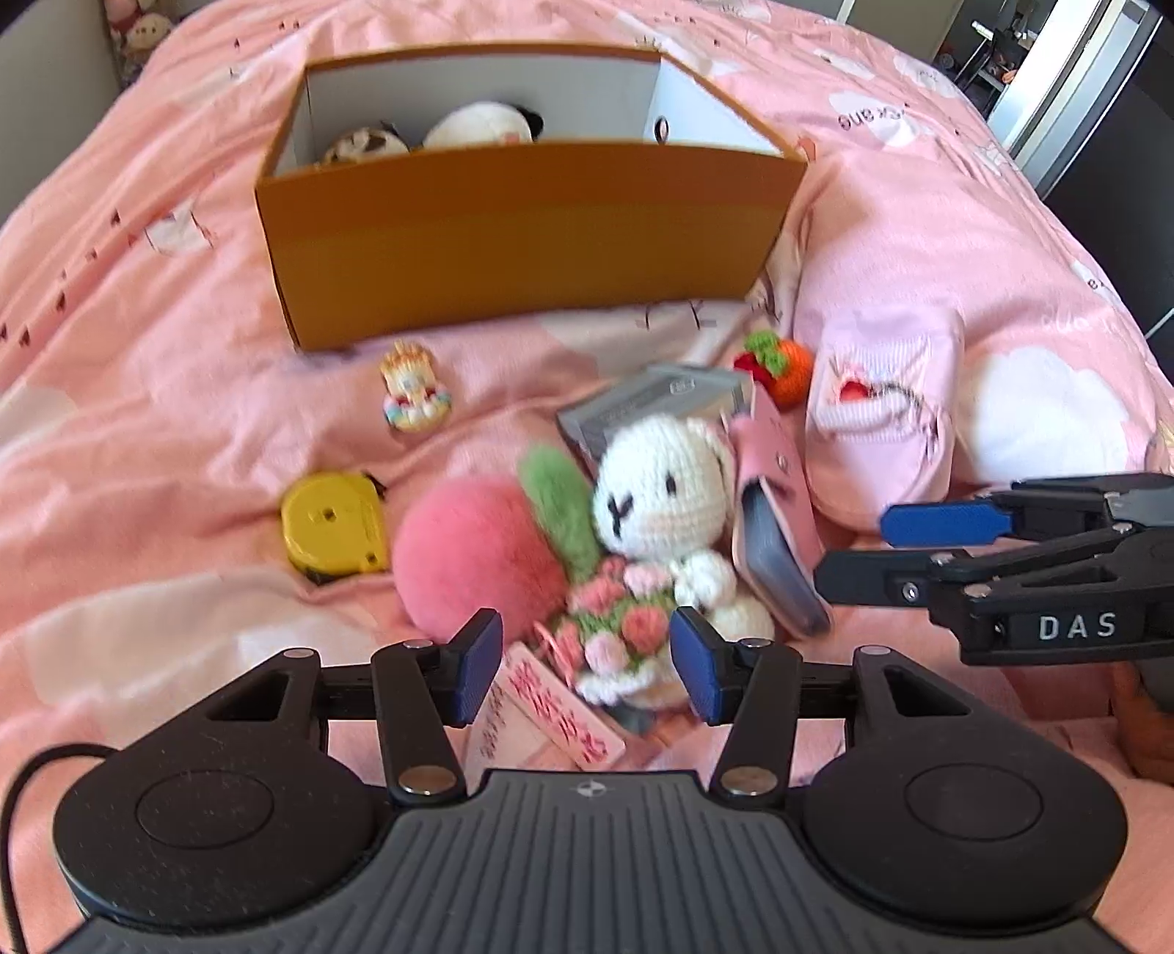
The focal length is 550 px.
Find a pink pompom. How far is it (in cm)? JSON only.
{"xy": [470, 548], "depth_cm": 21.0}
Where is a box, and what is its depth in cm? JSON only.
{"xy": [601, 213], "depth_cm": 26.6}
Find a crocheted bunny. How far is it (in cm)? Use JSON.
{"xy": [662, 501], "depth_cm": 19.8}
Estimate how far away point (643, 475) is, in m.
0.20
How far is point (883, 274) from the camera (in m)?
0.29
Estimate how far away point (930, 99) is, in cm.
74.6
